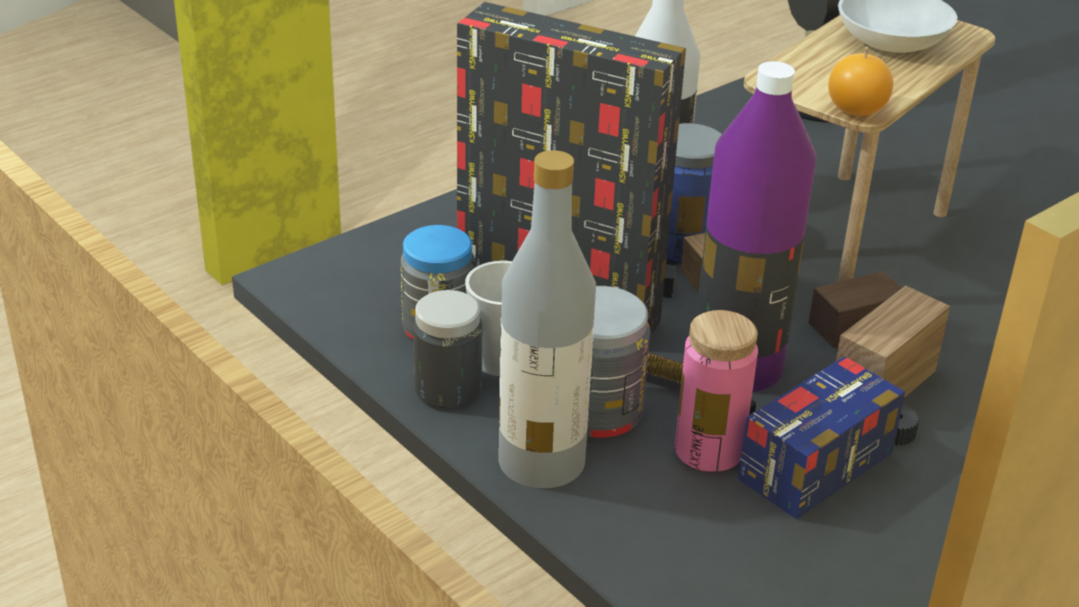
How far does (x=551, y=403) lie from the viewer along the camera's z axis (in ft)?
4.110

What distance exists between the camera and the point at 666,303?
5.043ft

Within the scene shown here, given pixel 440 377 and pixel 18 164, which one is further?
pixel 440 377

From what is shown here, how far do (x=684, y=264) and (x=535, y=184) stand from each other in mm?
433

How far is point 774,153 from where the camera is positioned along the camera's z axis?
128.7cm

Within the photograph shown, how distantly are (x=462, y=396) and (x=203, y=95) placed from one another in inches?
55.08

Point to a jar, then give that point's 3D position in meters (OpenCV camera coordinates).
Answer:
(448, 349), at (-0.081, 0.041, 1.345)

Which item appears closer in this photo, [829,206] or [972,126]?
[829,206]

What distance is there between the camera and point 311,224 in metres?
2.907

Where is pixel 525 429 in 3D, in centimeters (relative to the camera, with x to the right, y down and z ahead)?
(-1.2, 10.5, 127.3)

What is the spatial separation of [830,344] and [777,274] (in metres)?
0.167

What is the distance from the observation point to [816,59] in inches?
59.91

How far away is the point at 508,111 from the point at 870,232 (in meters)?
0.482

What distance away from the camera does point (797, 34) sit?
12.496 ft

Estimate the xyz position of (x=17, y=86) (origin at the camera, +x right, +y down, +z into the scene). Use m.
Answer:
(-1.185, -0.493, 3.458)

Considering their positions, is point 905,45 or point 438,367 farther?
point 905,45

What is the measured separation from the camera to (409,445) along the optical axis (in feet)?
4.521

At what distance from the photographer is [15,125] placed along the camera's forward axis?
3.311 metres

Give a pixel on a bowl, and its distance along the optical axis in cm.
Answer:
(898, 23), 158.5 cm
